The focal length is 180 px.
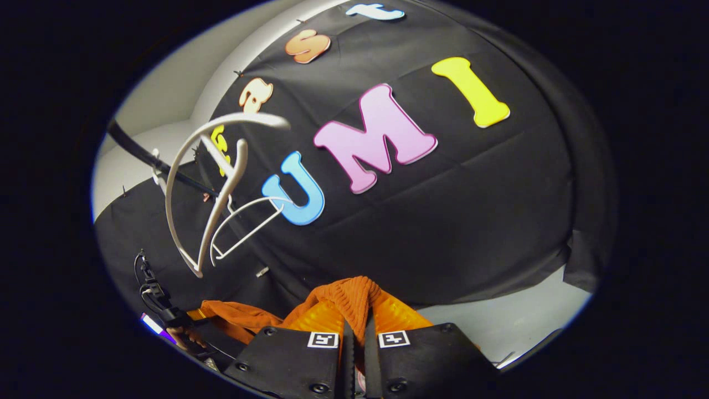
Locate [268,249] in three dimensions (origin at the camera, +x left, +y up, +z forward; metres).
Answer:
(0.536, -0.320, 0.964)

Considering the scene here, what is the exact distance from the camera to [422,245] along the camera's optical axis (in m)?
0.620

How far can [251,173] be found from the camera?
2.543 ft

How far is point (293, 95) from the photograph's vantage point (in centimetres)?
55.5

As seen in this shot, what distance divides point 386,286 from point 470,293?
450 millimetres

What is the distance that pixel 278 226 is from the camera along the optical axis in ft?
2.765

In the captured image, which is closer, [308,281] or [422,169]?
[422,169]

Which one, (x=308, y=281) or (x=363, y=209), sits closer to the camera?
(x=363, y=209)

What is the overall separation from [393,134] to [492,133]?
0.327 meters

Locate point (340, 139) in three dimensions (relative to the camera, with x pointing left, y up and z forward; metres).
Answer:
(0.052, 0.249, 0.567)

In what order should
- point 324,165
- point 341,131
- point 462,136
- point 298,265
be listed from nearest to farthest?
point 462,136 < point 341,131 < point 324,165 < point 298,265

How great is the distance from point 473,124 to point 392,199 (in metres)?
0.400

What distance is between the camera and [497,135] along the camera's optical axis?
1.225 feet

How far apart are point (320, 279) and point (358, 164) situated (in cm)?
75.7

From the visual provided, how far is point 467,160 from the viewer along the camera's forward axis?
1.468 feet

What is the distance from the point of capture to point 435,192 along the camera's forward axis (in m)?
0.526

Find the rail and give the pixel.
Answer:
(144,158)

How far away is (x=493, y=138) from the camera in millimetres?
384
